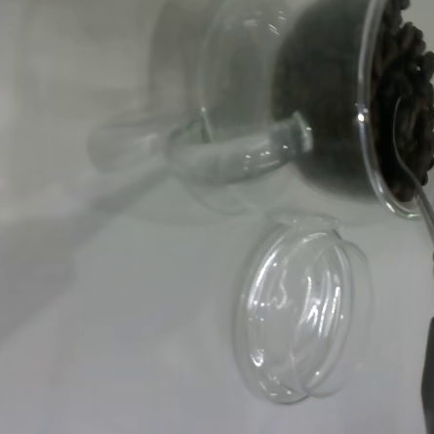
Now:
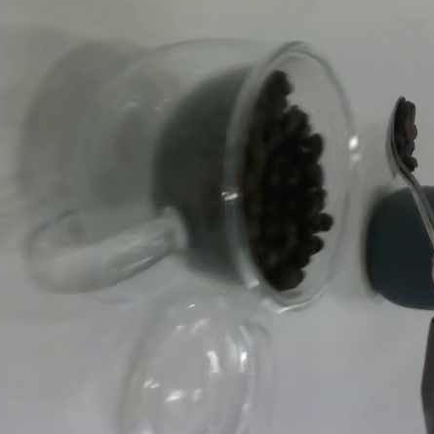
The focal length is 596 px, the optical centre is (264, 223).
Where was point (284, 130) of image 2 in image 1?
[399, 46]
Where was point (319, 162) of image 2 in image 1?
[431, 81]
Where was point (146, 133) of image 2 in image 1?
[260, 55]
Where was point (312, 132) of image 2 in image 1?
[425, 50]
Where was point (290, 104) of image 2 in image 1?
[404, 21]
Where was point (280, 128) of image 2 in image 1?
[396, 43]
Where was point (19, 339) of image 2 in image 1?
[151, 243]
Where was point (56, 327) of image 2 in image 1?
[180, 235]
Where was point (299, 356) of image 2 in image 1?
[391, 287]
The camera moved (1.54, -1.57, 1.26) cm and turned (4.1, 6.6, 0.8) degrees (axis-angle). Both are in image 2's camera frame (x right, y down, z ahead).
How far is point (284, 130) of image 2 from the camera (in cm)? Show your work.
Match in image 1: (399, 46)
Lens distortion: small
Without the rotation = (399, 46) rotated by (-4.1, -6.6, -0.8) degrees = (324, 93)
Disparity in x = 324 - 284 = 40 px
Pixels from centre = 324 - 264 = 60 px
Depth = (focal length * move right - pixels from centre * move ahead) / disparity = (596 * 1.54 - 60 * 1.26) / 40 = (917.84 - 75.6) / 40 = 842.24 / 40 = 21.1 cm
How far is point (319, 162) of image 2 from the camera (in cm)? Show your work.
Match in image 1: (431, 81)
Lens distortion: small
Without the rotation = (431, 81) rotated by (-4.1, -6.6, -0.8) degrees = (356, 127)
Disparity in x = 356 - 319 = 37 px
Pixels from centre = 356 - 264 = 92 px
Depth = (focal length * move right - pixels from centre * move ahead) / disparity = (596 * 1.54 - 92 * 1.26) / 37 = (917.84 - 115.92) / 37 = 801.92 / 37 = 21.7 cm
